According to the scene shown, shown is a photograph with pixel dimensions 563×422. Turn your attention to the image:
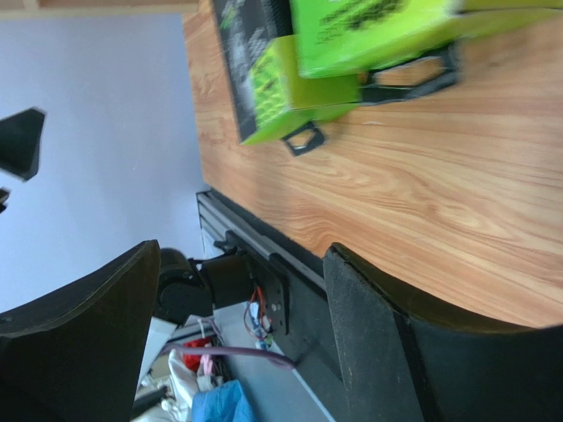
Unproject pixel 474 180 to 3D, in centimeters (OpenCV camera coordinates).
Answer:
(8.9, -1.4, 18.5)

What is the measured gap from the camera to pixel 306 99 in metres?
0.226

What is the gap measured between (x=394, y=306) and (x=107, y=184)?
2.255ft

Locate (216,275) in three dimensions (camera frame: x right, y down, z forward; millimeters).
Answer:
(-79, 78, 453)

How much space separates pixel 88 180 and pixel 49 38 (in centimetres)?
24.3

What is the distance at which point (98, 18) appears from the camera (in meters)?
0.599

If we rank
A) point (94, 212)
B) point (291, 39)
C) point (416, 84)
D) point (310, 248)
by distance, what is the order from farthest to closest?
point (94, 212) > point (310, 248) > point (291, 39) > point (416, 84)

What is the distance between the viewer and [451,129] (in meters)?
0.190

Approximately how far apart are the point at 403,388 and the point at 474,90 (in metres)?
0.146

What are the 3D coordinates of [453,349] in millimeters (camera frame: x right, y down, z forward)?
(25, 21, 59)

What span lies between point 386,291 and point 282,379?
43.0 centimetres

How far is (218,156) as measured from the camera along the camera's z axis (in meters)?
0.569

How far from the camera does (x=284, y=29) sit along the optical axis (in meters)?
0.223

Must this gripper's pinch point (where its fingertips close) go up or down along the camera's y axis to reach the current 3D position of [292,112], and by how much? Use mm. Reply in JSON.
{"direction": "up", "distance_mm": 76}

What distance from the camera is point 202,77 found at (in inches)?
22.30

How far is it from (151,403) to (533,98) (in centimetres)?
133.6

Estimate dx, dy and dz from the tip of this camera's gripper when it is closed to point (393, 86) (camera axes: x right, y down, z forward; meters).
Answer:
(0.068, -0.075, 0.033)

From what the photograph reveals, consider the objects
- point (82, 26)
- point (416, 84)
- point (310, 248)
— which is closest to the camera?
point (416, 84)

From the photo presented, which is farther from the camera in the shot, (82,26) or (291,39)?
(82,26)

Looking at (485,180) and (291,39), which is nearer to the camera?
(485,180)

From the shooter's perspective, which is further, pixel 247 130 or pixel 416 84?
pixel 247 130

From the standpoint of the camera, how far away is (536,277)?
16.9 cm

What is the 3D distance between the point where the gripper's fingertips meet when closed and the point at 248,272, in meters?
0.327

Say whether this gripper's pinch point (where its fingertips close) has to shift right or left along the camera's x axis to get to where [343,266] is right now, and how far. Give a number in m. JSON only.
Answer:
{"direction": "right", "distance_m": 0.036}

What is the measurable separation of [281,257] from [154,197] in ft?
1.281

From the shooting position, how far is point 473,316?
8.5 cm

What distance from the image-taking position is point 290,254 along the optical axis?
16.18 inches
